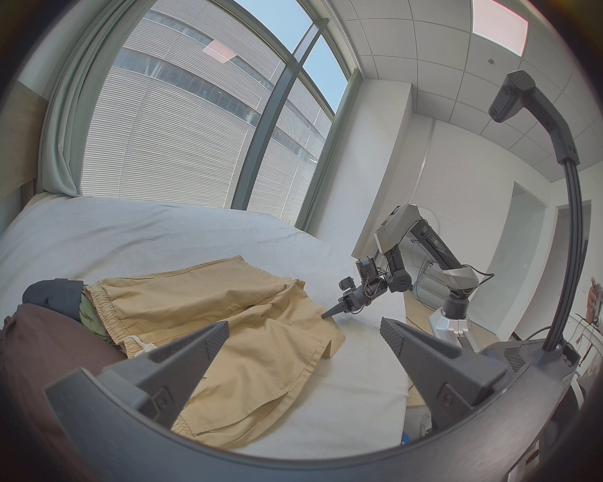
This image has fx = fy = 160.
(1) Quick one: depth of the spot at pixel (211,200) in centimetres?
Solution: Roughly 132 cm.
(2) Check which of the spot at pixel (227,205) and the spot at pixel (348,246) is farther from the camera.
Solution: The spot at pixel (348,246).
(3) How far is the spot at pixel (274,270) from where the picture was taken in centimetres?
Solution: Roughly 60 cm.
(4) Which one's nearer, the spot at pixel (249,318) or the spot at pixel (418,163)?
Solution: The spot at pixel (249,318).
